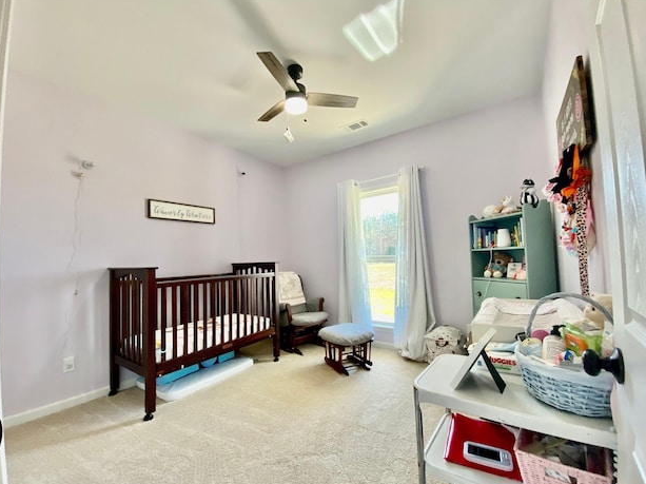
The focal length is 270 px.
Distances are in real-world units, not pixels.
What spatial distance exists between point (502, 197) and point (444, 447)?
2.55 m

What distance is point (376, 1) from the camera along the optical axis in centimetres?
163

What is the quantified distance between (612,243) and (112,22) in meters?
2.61

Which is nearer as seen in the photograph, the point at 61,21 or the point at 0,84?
the point at 0,84

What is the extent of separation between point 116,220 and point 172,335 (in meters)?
1.19

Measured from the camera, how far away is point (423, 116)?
2997 millimetres

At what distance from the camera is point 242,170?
383 cm

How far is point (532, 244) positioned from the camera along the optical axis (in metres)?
2.15

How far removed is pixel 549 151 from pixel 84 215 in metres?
4.05

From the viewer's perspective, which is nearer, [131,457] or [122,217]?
[131,457]

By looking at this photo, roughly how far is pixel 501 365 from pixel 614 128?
89 centimetres

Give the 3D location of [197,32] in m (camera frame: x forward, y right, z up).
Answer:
(1.82, -0.82, 1.37)

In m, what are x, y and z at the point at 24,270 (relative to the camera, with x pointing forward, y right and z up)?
(2.07, -2.23, -0.22)

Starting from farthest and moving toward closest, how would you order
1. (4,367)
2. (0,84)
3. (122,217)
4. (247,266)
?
(247,266)
(122,217)
(4,367)
(0,84)

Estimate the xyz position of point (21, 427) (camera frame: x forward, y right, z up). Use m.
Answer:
(1.91, -2.10, -1.29)

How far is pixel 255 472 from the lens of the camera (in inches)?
56.5

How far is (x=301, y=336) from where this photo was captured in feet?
11.2

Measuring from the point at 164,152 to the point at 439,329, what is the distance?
11.4 feet

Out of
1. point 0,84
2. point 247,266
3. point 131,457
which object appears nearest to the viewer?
point 0,84

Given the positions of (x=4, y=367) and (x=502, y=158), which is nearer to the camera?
(x=4, y=367)

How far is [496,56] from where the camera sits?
2.10 meters

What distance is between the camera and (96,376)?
236 cm

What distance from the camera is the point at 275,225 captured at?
429 cm
